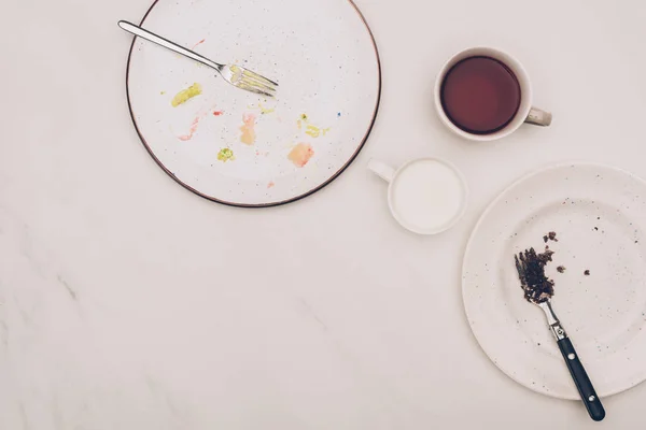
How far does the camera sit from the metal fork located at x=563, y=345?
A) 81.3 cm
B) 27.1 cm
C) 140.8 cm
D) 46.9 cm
A
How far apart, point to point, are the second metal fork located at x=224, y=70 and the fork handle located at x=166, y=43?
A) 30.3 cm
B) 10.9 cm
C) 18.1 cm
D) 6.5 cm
D
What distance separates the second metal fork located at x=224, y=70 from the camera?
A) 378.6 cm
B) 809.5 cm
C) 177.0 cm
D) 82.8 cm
D
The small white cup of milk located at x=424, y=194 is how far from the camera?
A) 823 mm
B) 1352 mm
A
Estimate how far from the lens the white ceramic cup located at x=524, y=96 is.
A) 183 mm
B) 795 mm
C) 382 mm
B
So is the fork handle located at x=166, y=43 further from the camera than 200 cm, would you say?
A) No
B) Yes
A
